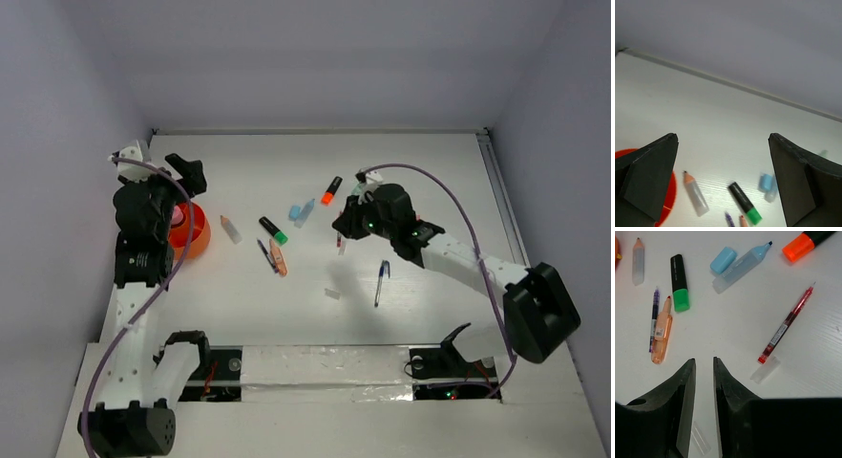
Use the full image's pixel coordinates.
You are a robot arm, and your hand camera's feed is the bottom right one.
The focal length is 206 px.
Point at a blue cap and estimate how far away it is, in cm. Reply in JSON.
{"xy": [723, 259], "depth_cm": 30.8}
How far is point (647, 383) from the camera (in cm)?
34.8
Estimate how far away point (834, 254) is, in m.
0.26
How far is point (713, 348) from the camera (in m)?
0.30
